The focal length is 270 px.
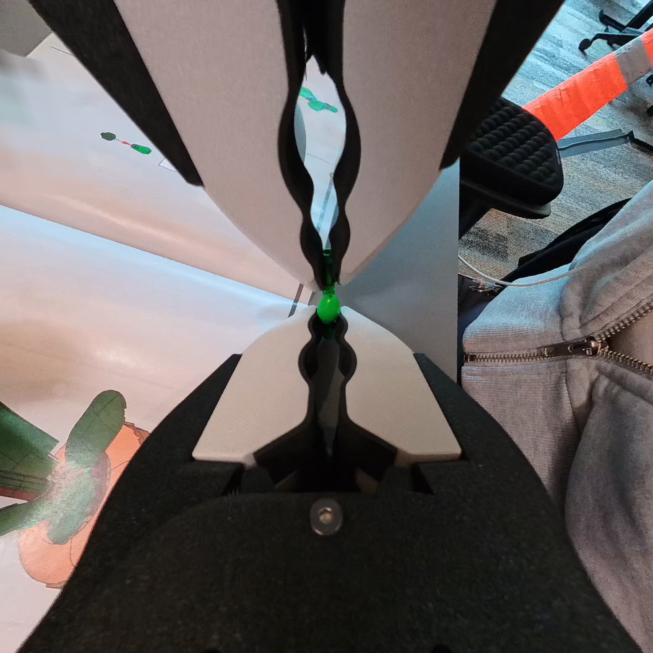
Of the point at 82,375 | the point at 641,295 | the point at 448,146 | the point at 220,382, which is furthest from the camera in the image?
the point at 641,295

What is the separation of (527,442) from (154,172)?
27.3cm

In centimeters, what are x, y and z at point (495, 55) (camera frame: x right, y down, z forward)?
(3.1, -5.0, 5.1)

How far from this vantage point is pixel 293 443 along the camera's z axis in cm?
6.9

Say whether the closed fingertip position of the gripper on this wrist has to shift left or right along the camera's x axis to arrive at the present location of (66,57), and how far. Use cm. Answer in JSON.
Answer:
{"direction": "left", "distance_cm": 14.2}

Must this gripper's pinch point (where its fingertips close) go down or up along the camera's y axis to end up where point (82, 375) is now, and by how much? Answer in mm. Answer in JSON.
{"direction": "down", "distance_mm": 29}

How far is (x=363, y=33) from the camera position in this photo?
0.047 metres

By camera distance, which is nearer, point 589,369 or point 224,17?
point 224,17

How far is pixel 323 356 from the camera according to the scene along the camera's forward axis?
5.58 inches

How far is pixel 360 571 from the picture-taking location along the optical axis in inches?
1.70

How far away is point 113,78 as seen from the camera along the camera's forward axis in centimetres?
5.0

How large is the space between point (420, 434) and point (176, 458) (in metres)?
0.058

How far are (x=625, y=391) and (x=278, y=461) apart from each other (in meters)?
0.179

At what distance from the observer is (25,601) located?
9.1 cm

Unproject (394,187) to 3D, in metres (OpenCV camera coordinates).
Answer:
(0.017, -0.036, 0.071)

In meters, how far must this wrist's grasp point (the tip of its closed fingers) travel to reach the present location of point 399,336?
0.045

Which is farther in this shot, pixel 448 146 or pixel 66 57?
pixel 66 57

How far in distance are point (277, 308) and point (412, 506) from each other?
0.353 feet

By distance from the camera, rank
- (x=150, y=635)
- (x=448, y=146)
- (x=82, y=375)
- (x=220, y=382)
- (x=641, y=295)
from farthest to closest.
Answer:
(x=641, y=295) → (x=82, y=375) → (x=220, y=382) → (x=448, y=146) → (x=150, y=635)

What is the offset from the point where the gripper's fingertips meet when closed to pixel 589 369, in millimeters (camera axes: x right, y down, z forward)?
(149, 33, 12)

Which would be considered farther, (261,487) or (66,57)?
(66,57)

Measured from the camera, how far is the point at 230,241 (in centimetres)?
14.4

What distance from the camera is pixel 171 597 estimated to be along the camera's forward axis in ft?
0.135

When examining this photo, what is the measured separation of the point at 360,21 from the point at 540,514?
95 millimetres

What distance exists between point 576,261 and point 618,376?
3.93 inches

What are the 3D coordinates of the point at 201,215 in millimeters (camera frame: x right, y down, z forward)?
(-66, -58, 144)

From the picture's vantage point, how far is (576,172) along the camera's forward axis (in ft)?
4.782
